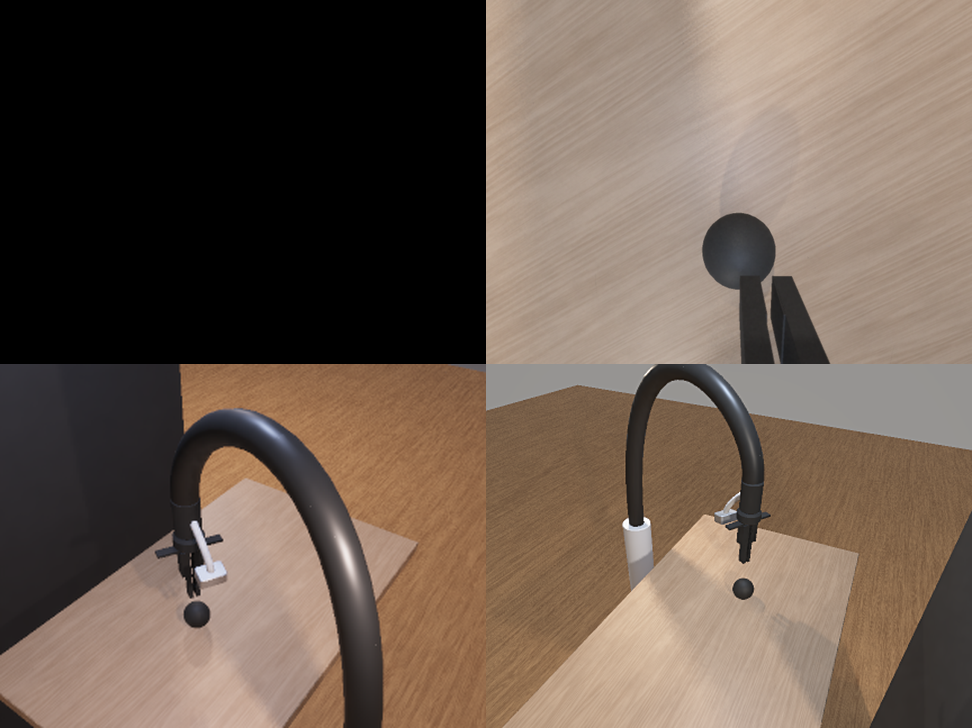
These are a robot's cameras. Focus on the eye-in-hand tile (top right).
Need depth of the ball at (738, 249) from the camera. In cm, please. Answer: 14.9 centimeters
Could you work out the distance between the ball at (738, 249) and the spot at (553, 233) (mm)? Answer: 179 millimeters
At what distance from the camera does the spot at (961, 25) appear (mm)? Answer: 170 millimeters
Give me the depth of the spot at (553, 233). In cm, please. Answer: 20.9 centimeters
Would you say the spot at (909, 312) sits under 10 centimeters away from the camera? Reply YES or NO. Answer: NO
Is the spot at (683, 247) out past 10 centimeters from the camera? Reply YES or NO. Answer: YES
